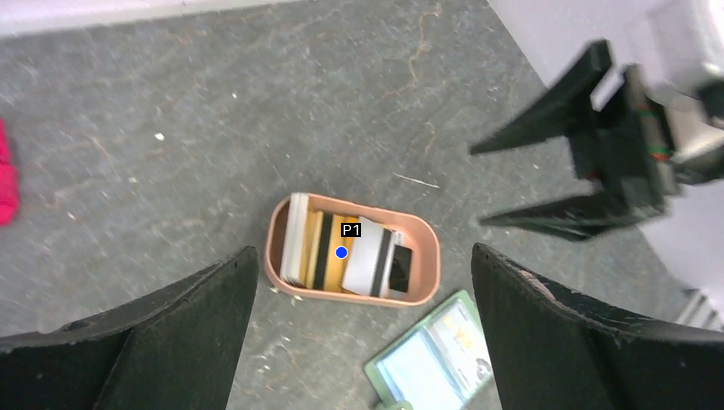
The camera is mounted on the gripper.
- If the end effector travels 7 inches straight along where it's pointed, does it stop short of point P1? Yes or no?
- no
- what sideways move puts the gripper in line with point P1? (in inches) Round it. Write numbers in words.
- left by one inch
